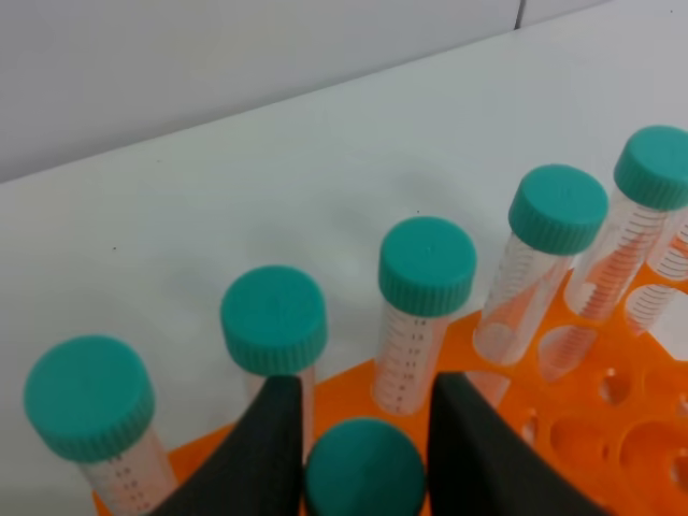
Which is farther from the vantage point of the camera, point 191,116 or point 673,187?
point 191,116

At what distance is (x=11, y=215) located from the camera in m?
0.312

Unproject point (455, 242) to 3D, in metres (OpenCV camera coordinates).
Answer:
(0.023, -0.004, 0.146)

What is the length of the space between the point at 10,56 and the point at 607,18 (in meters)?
0.384

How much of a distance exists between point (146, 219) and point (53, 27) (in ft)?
0.307

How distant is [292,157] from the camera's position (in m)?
0.350

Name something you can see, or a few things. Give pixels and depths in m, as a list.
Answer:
- test tube (366, 469): 0.101 m

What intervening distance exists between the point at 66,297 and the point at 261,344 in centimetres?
19.1

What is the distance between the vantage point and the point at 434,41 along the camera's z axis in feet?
1.375

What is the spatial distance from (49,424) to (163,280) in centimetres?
18.4

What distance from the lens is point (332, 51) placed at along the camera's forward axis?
15.06 inches

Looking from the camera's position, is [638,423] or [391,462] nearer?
[391,462]

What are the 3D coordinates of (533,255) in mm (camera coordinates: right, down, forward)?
(45, -2, 162)

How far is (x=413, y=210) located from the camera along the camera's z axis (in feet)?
1.076

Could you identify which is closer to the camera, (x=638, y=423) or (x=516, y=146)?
(x=638, y=423)

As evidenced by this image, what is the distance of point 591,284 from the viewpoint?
0.206 meters

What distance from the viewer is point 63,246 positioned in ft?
0.987

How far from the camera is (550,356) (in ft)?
0.745
